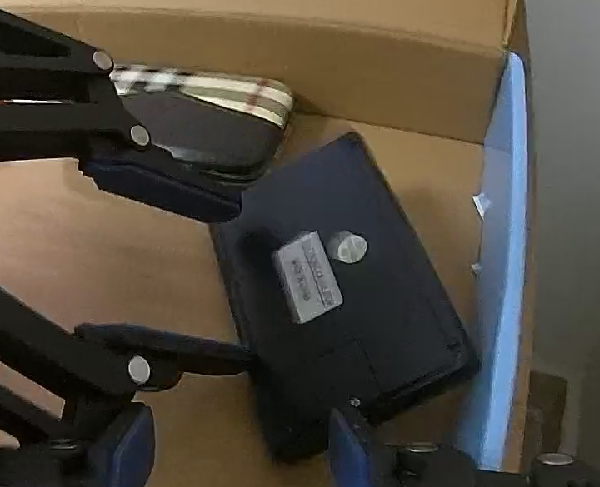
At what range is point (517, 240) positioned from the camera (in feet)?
0.588

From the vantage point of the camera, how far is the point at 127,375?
159mm

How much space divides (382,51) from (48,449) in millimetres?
218

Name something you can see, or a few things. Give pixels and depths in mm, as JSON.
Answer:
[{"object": "box", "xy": [107, 246], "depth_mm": 251}, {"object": "pouch", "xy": [211, 113], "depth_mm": 265}, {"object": "calculator", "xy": [345, 288], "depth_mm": 202}]

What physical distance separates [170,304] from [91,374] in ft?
0.275

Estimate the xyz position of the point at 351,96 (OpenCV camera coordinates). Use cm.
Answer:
(2.4, -6.8, 28.4)

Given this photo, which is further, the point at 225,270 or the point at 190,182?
the point at 225,270

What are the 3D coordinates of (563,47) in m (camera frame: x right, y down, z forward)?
(0.198, -0.146, 0.418)

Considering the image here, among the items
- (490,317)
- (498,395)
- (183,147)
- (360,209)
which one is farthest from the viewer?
(183,147)

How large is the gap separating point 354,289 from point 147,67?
170 mm

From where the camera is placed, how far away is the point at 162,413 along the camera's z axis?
203mm

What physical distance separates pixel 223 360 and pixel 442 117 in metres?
0.157

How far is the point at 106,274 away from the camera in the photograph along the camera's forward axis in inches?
9.51

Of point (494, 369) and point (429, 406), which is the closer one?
point (494, 369)

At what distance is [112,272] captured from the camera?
0.242 m

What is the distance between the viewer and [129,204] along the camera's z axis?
265 millimetres

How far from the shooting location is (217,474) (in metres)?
0.189

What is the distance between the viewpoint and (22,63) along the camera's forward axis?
164mm
